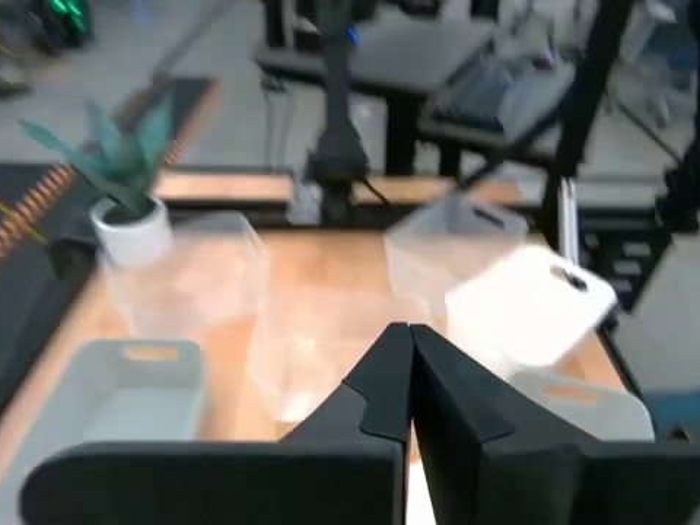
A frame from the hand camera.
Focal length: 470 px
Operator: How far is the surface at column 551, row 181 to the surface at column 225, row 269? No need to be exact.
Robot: 0.54 metres
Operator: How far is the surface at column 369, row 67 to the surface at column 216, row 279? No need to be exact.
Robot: 0.57 metres
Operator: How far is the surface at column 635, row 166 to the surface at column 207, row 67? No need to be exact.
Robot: 3.09 metres
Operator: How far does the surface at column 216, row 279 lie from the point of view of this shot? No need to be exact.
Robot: 0.71 metres
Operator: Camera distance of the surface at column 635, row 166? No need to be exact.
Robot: 2.42 metres
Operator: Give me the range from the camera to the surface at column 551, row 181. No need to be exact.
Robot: 0.76 metres
